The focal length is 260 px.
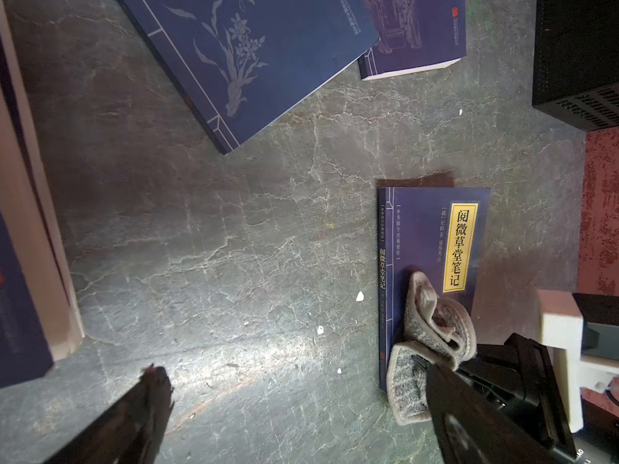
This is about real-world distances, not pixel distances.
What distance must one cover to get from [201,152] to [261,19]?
0.292 ft

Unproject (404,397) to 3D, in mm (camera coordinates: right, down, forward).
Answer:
(90, 149, 255)

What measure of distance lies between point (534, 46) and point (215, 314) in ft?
1.869

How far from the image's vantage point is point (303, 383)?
21.4cm

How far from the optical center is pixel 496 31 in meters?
0.353

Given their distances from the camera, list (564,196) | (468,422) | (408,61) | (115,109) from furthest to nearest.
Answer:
1. (564,196)
2. (408,61)
3. (115,109)
4. (468,422)

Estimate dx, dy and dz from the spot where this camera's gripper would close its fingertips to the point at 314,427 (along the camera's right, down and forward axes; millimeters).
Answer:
(8, 105, 126)

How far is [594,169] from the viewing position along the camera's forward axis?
0.586m

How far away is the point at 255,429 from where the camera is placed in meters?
0.193

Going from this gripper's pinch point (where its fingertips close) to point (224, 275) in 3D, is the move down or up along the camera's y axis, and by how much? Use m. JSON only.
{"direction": "up", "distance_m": 0.022}

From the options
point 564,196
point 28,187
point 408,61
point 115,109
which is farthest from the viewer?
point 564,196

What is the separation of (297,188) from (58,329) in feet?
0.505

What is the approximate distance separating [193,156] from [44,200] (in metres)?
0.076

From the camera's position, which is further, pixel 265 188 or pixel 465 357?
pixel 465 357

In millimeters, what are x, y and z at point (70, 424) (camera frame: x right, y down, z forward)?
(-129, 97, 135)

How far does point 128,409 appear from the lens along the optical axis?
0.234 ft

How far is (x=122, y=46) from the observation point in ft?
0.461

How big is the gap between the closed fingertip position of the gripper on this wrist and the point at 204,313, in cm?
9.9

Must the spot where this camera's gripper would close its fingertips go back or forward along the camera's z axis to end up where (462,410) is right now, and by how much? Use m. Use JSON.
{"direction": "back", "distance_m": 0.018}

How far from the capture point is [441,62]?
268 millimetres

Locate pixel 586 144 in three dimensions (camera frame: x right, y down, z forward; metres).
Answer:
(0.599, -0.177, 0.590)

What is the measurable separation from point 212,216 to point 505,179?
16.14 inches

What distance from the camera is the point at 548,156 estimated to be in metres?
0.459

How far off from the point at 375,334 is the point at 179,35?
0.265 metres

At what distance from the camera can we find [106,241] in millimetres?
140

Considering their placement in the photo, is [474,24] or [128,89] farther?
[474,24]

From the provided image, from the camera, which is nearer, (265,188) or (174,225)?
(174,225)
